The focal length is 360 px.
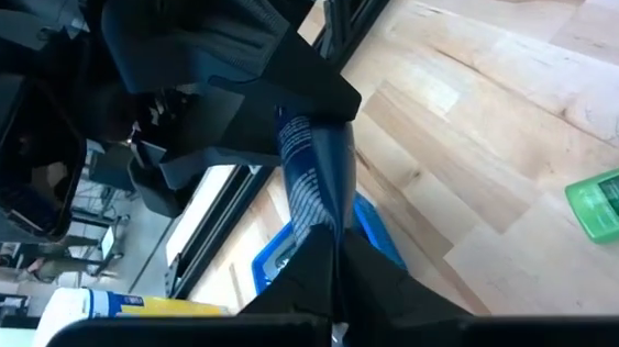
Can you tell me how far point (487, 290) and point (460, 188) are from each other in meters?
0.083

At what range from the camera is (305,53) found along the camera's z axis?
126 millimetres

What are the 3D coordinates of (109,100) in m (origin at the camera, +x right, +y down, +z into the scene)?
(-0.079, -0.029, 0.139)

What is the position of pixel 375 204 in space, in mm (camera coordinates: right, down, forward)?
(66, 32, 360)

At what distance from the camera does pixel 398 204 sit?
0.339 metres

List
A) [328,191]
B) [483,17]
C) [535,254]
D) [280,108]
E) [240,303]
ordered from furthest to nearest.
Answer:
[240,303], [483,17], [535,254], [280,108], [328,191]

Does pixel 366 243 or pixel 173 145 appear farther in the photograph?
pixel 173 145

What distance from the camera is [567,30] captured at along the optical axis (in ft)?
0.894

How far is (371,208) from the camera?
0.340 metres

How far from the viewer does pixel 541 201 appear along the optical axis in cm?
24.9

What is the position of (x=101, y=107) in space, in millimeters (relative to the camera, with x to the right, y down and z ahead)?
(-81, -26, 136)

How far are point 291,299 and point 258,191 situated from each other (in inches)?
19.00

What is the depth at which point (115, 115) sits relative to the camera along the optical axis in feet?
0.472

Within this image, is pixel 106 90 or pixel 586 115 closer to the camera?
pixel 106 90

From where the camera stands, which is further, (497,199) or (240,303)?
(240,303)

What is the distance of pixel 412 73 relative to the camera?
38.0 cm

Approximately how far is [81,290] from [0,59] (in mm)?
380

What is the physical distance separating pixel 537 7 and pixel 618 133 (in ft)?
0.433

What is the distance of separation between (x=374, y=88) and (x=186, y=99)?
0.953 feet

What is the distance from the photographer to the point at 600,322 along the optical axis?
0.036 metres

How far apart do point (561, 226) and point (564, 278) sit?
0.033 meters

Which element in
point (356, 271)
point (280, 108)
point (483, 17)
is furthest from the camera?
point (483, 17)

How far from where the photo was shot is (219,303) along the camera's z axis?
0.526m
